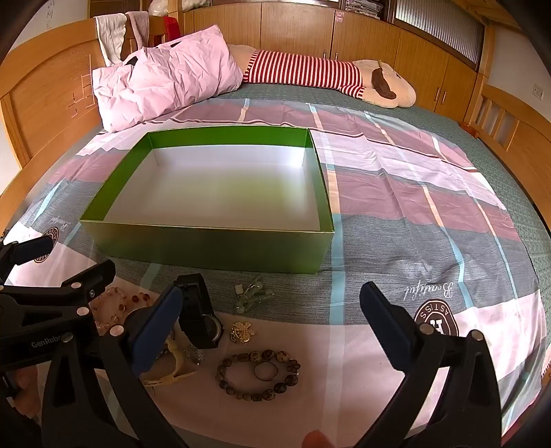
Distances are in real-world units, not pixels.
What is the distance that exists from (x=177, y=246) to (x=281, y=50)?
114.7 centimetres

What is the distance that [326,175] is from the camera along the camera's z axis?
335mm

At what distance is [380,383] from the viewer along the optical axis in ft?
0.46

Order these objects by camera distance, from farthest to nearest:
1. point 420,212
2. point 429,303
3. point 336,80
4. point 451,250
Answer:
point 336,80 > point 420,212 > point 451,250 > point 429,303

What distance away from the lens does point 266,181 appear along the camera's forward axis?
12.40 inches

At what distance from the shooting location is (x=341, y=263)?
0.746ft

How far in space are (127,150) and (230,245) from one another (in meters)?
0.41

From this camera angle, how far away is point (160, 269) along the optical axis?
21.4cm

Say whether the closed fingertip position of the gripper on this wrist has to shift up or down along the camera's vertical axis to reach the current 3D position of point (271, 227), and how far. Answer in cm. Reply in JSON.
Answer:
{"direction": "up", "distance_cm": 3.3}

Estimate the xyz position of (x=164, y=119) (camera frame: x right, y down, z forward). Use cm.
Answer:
(-31.3, -30.8, 50.5)

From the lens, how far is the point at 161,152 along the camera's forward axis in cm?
31.9

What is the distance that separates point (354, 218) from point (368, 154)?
0.20 metres

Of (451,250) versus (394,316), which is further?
(451,250)

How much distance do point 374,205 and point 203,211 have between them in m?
0.25

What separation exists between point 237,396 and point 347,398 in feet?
0.32

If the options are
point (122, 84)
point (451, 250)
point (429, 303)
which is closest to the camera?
point (429, 303)

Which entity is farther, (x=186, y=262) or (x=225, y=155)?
(x=225, y=155)

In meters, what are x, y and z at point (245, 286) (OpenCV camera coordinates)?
(-0.027, 0.063, 0.208)

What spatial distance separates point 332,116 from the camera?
0.52 metres

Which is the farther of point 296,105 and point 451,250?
point 296,105

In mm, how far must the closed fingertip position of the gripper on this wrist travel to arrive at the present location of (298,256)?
68

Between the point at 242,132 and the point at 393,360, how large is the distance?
1.051 feet

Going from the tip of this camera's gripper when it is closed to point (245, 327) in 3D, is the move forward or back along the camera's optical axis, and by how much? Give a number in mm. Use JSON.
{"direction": "forward", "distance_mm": 48}

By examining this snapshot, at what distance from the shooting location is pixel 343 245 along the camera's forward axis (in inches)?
9.60

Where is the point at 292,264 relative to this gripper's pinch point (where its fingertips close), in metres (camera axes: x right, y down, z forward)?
(0.018, 0.003, 0.076)

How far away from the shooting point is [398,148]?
1.448 feet

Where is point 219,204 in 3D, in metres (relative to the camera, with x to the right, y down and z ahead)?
(-0.071, -0.027, 0.281)
